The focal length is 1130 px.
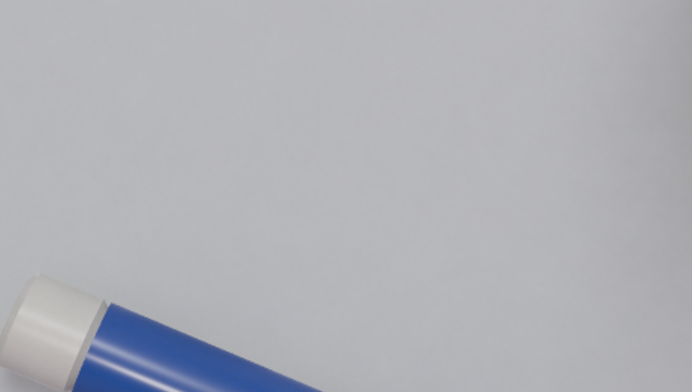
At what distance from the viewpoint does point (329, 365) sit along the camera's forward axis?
14.9 cm

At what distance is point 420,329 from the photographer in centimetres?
15.0

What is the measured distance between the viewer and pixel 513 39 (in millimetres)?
146

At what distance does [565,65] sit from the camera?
0.483ft

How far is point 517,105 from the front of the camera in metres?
0.147

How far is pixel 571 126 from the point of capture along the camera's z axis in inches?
5.83

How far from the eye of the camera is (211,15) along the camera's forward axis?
143mm

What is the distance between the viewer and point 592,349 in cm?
15.2

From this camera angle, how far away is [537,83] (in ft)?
0.483
